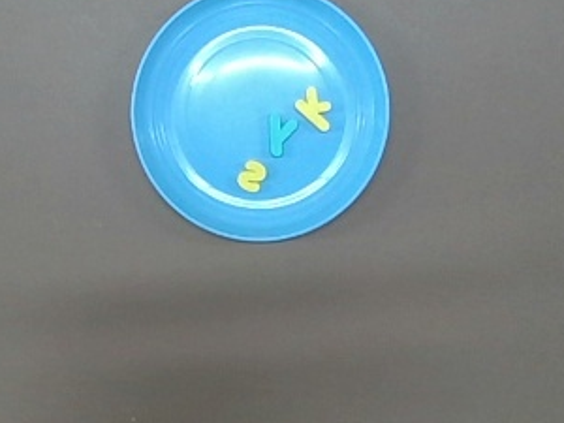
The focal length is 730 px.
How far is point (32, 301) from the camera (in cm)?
59.2
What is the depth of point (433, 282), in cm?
59.1
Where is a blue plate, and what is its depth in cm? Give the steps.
Pixel: (258, 96)
Endpoints: (132, 111), (388, 111)
Span in the image = 388 - 132 = 256 px
Actual span ≈ 19.5 cm
Depth = focal length · actual span / span in the image = 730 · 19.5 / 256 = 55.6 cm
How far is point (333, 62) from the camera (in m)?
0.565
